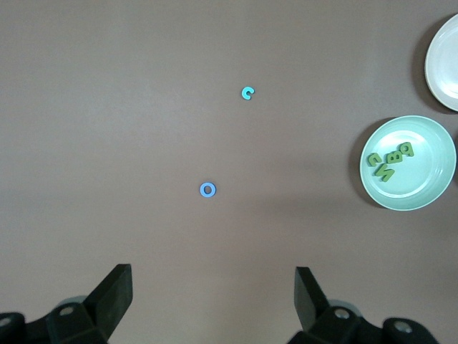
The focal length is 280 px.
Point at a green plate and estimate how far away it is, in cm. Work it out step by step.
Position in the image: (408, 164)
Edge pixels: (372, 198), (442, 127)
Span in pixels = √((442 - 372)² + (198 - 127)²) = 100 px
Actual span ≈ 19.7 cm
Distance from the camera = focal length · actual span / span in pixels = 280 · 19.7 / 100 = 55.2 cm
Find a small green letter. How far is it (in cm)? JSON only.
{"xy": [382, 172], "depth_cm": 58.5}
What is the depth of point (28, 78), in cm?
57.3
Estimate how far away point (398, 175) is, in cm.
59.1
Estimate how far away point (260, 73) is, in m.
0.57
